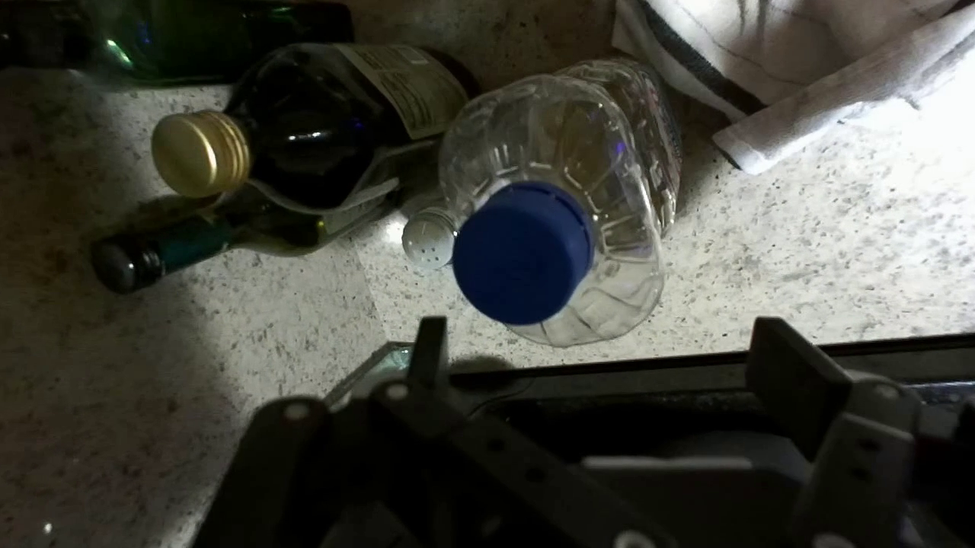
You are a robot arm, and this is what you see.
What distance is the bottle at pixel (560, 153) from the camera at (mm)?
182
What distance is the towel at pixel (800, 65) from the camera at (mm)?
320
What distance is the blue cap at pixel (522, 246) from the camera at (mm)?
162
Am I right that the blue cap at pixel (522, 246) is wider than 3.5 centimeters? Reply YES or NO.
YES.
